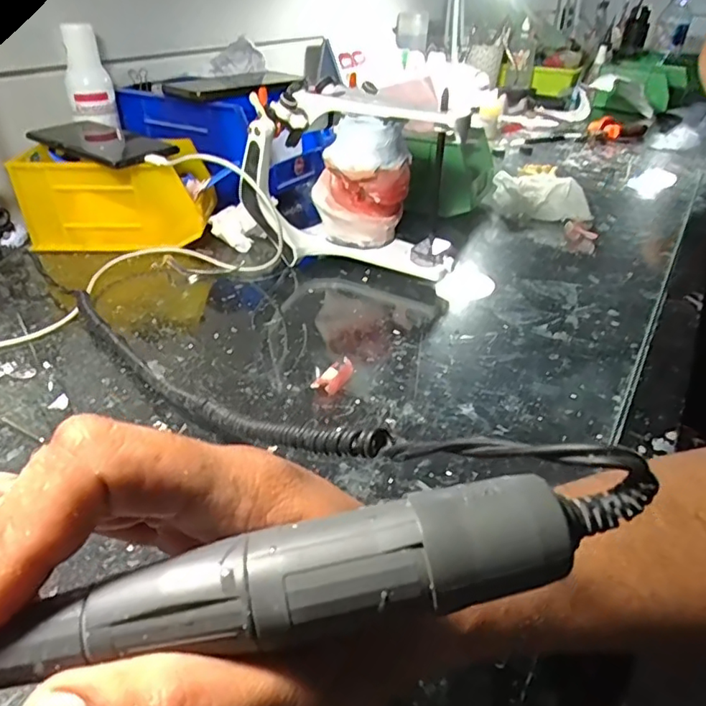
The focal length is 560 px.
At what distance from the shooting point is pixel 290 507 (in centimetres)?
14.5

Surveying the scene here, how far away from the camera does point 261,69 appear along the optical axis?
0.751 m

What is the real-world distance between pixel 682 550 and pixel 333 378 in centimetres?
22.2

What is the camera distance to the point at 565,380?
39.3 centimetres

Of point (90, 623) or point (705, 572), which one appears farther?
point (705, 572)

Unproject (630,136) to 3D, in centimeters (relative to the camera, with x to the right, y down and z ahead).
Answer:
(49.0, -38.2, 98.5)

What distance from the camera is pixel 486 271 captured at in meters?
0.697

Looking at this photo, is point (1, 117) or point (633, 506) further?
point (1, 117)

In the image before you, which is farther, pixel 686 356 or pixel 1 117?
pixel 1 117

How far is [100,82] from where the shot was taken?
611 mm

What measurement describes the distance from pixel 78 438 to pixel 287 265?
427 millimetres

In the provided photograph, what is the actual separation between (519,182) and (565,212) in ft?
0.213

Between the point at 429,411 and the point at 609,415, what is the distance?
115 millimetres

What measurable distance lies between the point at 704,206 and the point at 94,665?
80.0 centimetres

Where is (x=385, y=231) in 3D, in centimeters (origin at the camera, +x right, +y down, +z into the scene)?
(3.0, -11.2, 51.4)

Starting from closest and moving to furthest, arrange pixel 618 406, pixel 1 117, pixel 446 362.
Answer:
pixel 618 406, pixel 446 362, pixel 1 117

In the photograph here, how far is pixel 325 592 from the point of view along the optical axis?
0.401 ft

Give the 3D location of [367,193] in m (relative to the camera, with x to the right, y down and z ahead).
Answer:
(0.013, -0.140, 0.490)

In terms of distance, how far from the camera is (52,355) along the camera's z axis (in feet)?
1.333

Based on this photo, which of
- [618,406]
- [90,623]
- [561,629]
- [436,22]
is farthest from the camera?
[436,22]

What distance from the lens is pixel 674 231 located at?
63.5 cm

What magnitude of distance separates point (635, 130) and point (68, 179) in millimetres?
971

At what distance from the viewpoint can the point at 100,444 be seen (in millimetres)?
124
